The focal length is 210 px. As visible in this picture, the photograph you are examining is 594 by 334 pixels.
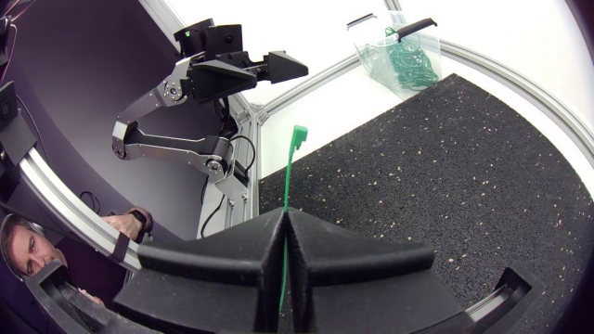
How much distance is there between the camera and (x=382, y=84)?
1.784 feet

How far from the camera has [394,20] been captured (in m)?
0.478

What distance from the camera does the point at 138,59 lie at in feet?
5.562

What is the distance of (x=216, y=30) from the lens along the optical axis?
0.239 metres

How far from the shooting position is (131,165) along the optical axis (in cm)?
124.8

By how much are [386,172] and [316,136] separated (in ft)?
0.805

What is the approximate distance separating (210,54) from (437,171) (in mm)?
389

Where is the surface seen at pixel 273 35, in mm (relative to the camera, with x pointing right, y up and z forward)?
(-53, 429, 662)

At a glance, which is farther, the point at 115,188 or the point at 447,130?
the point at 115,188

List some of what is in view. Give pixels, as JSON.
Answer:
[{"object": "tie", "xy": [297, 139]}]

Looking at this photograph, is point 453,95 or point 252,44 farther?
point 252,44

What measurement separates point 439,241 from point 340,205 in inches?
7.13

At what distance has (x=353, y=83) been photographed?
2.108 ft

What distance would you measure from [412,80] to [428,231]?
13.98 inches

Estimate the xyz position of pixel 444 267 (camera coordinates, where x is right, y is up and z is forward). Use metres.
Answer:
(0.197, -0.141, 0.184)

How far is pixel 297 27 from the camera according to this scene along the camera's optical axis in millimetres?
651

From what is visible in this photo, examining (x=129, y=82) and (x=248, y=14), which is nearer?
(x=248, y=14)

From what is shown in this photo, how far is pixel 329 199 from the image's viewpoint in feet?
1.225
